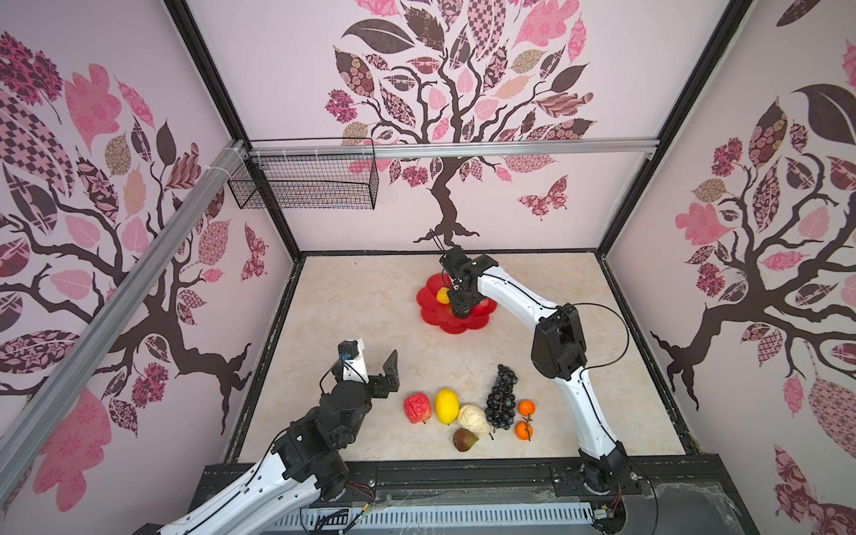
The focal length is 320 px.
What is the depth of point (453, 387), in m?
0.91
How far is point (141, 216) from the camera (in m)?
0.62
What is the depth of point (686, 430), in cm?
87.5
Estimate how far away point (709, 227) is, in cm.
80.2
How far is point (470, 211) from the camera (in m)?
1.16
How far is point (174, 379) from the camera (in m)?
0.70
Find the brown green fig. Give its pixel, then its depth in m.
(463, 439), 0.773 m
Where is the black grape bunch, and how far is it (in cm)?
(500, 404), 84.1 cm
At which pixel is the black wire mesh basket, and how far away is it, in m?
(300, 172), 0.952 m
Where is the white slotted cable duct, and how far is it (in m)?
(578, 516), 0.712 m
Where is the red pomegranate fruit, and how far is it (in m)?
(418, 407), 0.807 m
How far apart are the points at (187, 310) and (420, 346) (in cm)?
59.0
